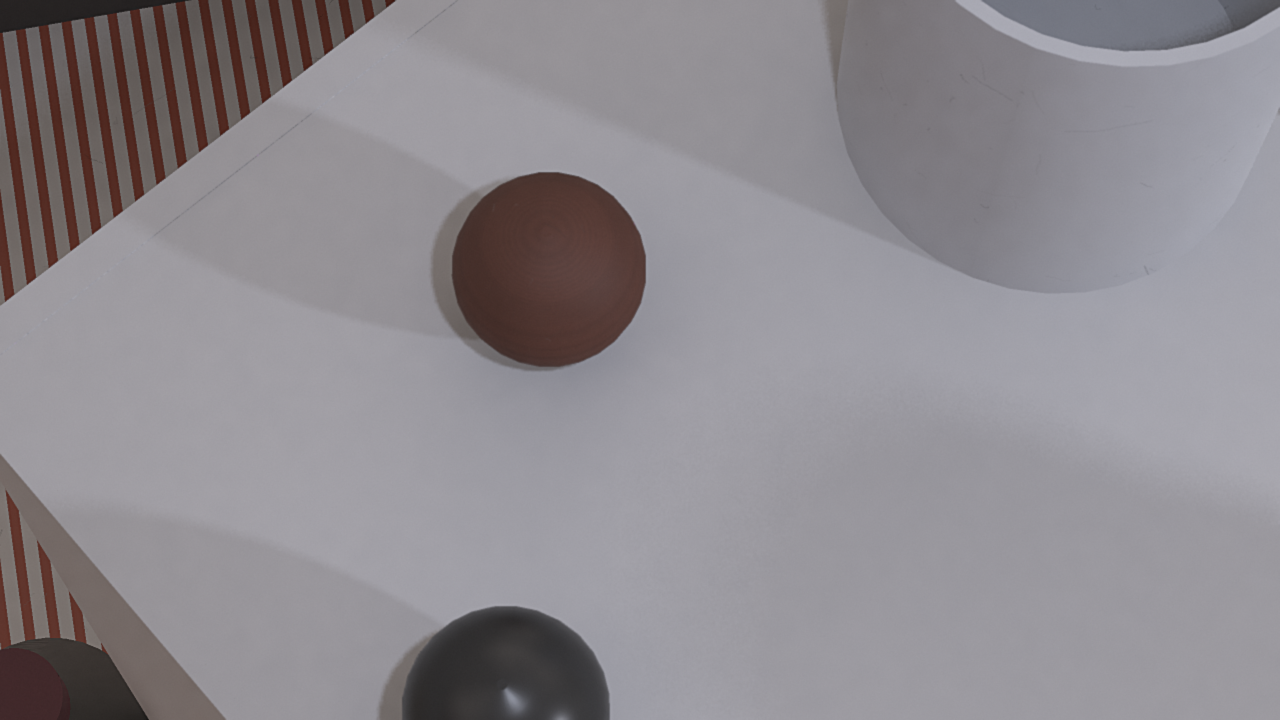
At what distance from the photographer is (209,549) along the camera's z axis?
2.097 feet

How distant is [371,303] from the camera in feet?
2.16

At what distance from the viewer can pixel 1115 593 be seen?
0.64 metres

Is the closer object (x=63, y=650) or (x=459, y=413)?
(x=459, y=413)

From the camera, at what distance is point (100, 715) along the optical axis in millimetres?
923

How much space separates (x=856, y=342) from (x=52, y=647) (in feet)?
1.23

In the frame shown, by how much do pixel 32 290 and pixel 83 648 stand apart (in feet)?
1.02

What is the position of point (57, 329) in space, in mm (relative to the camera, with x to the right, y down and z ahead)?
(-122, -6, 656)

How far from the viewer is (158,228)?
663 mm

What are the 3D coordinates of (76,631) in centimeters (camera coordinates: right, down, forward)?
(-19.6, 9.4, 108.5)

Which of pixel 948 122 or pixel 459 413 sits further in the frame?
pixel 459 413

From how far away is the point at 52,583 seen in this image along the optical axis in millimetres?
1091

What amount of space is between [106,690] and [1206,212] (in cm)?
42.0

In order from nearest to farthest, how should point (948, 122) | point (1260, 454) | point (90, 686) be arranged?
1. point (948, 122)
2. point (1260, 454)
3. point (90, 686)

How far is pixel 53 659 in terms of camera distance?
3.051 feet

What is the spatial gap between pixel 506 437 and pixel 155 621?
81 mm

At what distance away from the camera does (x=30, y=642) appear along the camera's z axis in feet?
3.12
